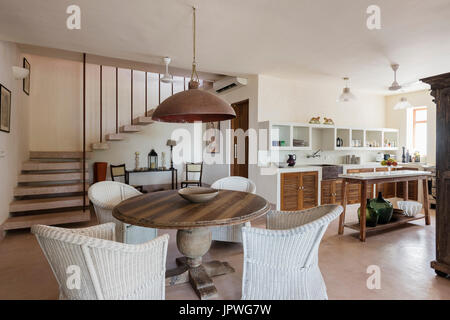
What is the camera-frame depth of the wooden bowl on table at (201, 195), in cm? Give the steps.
Edges: (178, 192), (218, 192)
Physical span across the line of sight ≈ 36.9 cm
Span in pixels = 218 - 178 = 40 px
Focal length ≈ 260 px
Depth = focal length * physical span / span in pixels = 260 * 36.9 / 40 = 239.8 cm
